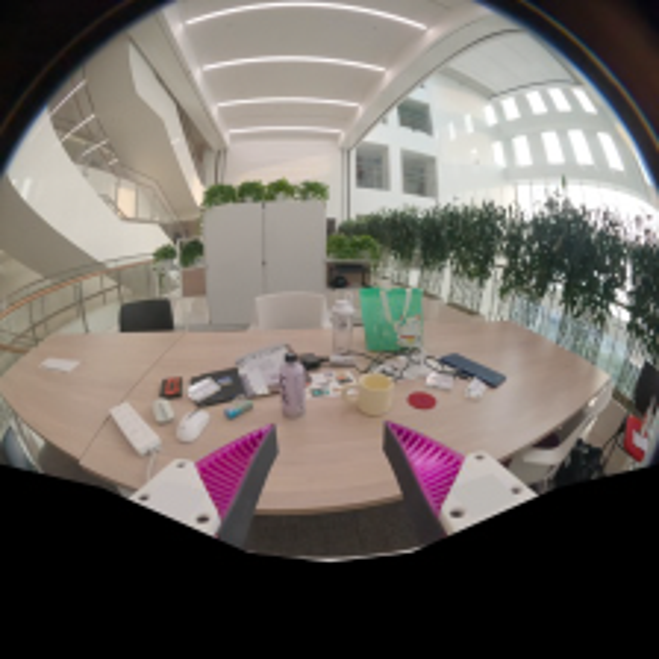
| deeper of the small lilac bottle near (292,386) and the translucent green plastic pitcher near (392,316) | the translucent green plastic pitcher |
| depth offset the red round dish near (422,398) relative to pixel (239,422) | 0.12 m |
| extra depth of pixel (230,307) over pixel (516,428) | 2.69 m |
| estimated 3D distance, the translucent green plastic pitcher near (392,316) to the small lilac bottle near (292,386) | 0.57 m |
